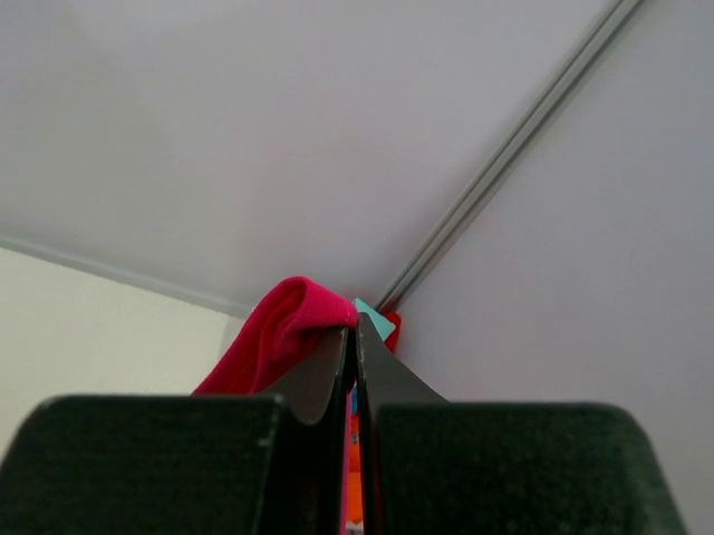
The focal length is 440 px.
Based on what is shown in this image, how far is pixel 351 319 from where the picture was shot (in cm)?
12.6

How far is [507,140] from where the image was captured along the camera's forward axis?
64.6 centimetres

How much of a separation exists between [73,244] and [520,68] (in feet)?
2.54

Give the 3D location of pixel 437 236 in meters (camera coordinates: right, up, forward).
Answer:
(0.137, 0.052, 0.755)

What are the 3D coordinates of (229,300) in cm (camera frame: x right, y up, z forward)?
(-25.6, -6.6, 86.4)

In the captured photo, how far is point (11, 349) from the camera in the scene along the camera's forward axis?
62.0 centimetres

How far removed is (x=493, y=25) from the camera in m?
0.55

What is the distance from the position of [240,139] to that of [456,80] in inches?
12.56

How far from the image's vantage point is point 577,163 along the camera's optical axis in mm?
548

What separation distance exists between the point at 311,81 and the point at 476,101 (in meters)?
0.23

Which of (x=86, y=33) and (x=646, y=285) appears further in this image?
(x=86, y=33)

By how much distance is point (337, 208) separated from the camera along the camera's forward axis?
73.0cm

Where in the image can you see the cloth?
[279, 329]

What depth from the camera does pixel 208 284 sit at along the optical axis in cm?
83.3

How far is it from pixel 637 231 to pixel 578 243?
0.07 metres

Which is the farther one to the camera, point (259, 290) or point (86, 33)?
point (259, 290)

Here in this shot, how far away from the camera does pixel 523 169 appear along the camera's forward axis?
0.64 meters

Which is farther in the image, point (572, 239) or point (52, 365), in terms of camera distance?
point (52, 365)
